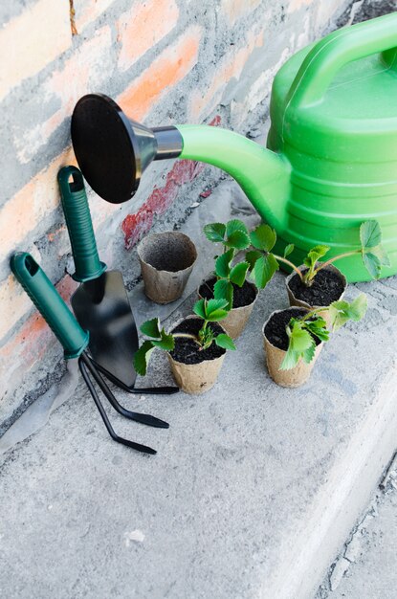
Input: the plant sprout in pot at (313, 271) further from lens than the watering can spout at (141, 145)
(Y/N)
Output: Y.
Input: Does the garden tool at (100, 293) lie beyond 70 centimetres of the camera? (Y/N)
Output: Y.
Input: Tell me how far into the scene the trowel green handle at (79, 225) sits, measured from the camera. (in centimeters) Digits only.
Output: 97.8
Input: How far is the biodegradable fiber pot at (280, 353) from me, looking through this camera, in centimeters? Digits only.
Output: 101.9
Input: Find out if pixel (106, 505) is farther than 66 centimetres from the camera
(Y/N)
Output: Y.
